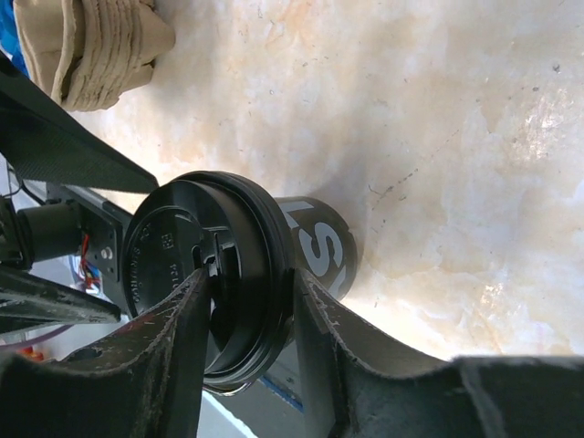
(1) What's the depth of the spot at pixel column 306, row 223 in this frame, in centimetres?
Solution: About 18.0 centimetres
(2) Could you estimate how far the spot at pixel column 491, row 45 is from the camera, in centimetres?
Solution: About 16.4 centimetres
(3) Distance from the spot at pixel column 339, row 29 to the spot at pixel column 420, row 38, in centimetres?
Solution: About 4.4 centimetres
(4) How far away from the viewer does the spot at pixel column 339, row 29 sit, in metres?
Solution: About 0.204 metres
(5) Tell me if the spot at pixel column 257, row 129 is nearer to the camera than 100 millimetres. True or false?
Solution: False
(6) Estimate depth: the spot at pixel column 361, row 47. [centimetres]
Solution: About 19.9 centimetres
